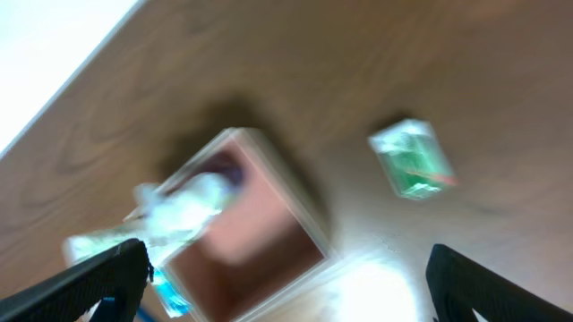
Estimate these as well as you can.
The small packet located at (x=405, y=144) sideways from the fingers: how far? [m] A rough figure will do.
Estimate: 0.15 metres to the right.
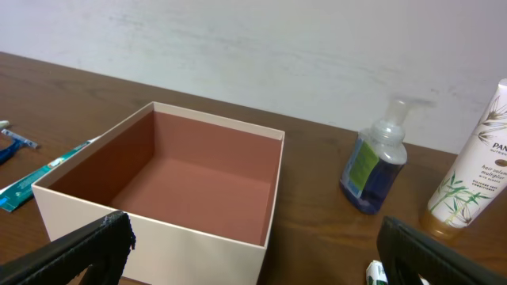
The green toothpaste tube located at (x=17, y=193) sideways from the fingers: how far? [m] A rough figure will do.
Estimate: 0.26 metres to the left.
